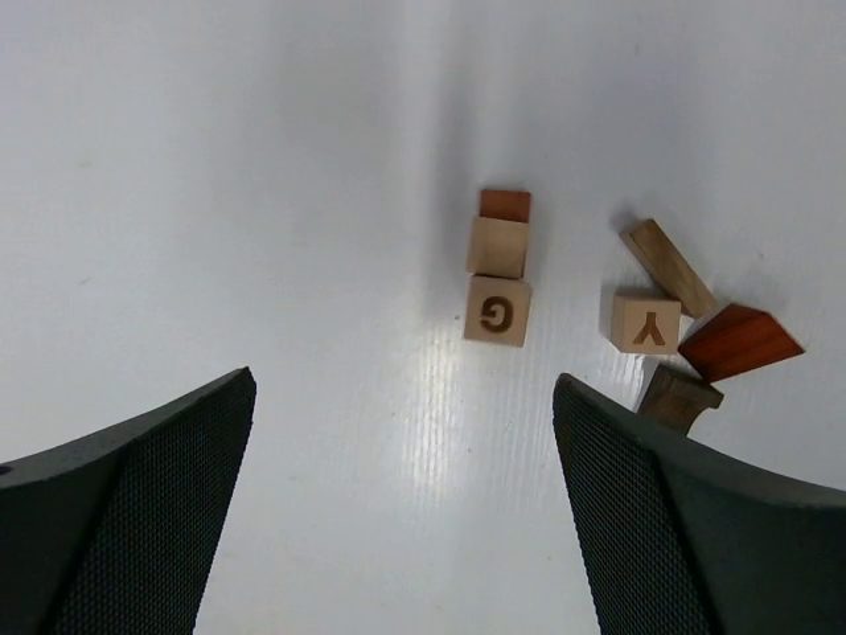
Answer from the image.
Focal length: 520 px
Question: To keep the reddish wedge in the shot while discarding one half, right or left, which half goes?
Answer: Left

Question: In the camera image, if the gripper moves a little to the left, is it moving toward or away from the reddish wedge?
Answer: Away from

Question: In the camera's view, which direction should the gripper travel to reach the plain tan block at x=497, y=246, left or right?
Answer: Right

